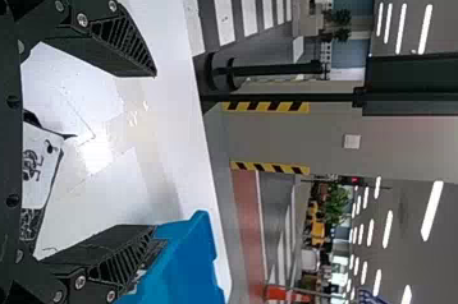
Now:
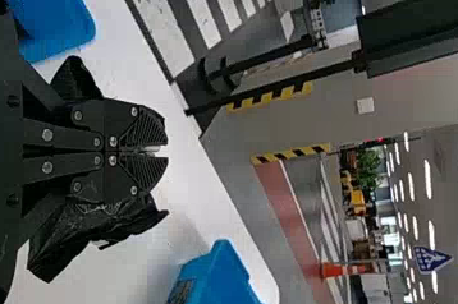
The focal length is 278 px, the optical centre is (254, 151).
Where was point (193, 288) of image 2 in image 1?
[167, 246]
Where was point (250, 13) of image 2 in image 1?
[267, 25]
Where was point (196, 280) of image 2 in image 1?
[170, 240]
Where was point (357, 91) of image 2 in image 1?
[348, 125]
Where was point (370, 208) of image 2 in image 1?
[327, 243]
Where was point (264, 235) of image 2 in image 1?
hidden
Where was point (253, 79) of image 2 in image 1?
[255, 87]
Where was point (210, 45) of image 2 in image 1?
[223, 42]
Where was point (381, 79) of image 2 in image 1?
[373, 120]
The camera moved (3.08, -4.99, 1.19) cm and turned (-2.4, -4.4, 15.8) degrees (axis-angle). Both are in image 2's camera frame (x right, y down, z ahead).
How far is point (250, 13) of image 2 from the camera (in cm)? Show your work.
Match in image 1: (267, 25)
Lens distortion: small
Corrected for the turn = (267, 25) rotated by (2.4, 4.4, -15.8) degrees = (251, 9)
Parallax in y = 9 - 13 = -4 px, too small to triangulate
Depth ≈ 400.6 cm
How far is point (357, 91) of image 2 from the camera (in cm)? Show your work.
Match in image 1: (348, 125)
Lens distortion: small
Corrected for the turn = (348, 125) rotated by (2.4, 4.4, -15.8) degrees = (360, 84)
Parallax in y = 84 - 91 = -7 px, too small to triangulate
Depth ≈ 225.2 cm
